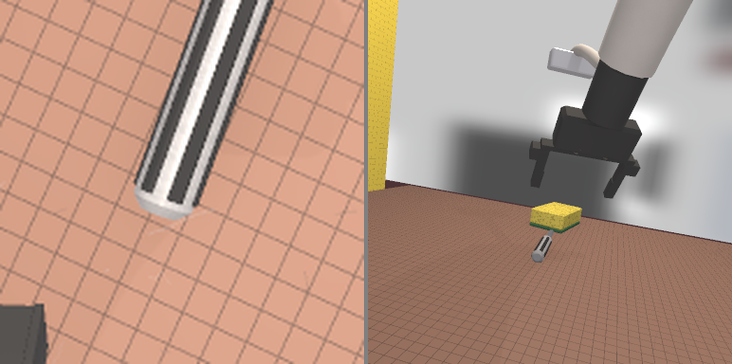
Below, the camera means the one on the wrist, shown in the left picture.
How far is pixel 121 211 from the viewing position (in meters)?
0.248

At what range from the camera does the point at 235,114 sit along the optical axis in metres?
0.244

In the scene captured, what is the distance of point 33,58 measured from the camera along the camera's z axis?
0.806 feet

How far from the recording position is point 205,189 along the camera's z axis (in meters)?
0.246
